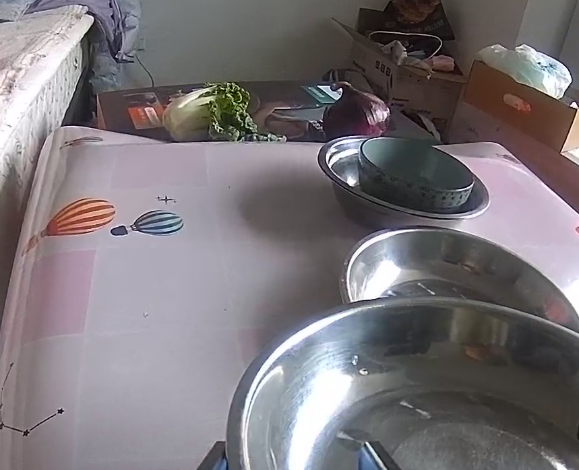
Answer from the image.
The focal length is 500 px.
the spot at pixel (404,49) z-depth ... 1697 mm
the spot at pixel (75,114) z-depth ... 1349 mm
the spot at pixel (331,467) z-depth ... 155 mm
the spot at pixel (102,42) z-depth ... 1462 mm
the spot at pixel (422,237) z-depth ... 409 mm
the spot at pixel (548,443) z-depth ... 173 mm
